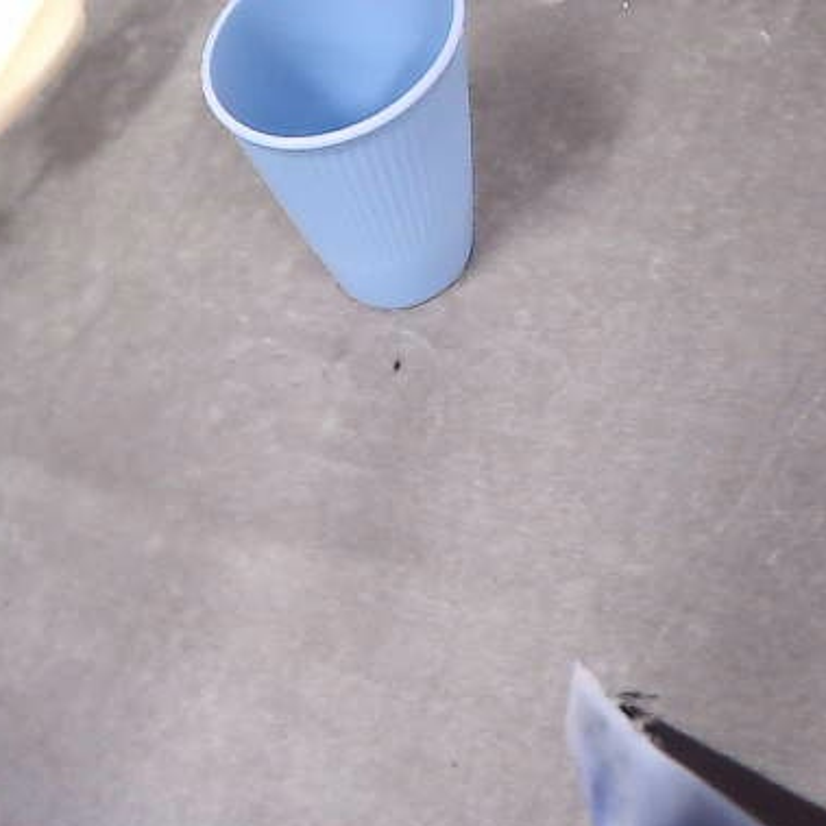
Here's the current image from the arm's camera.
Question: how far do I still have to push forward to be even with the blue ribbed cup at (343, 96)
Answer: Close to 0.271 meters.

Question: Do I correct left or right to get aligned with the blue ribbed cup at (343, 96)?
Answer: Right, I think.

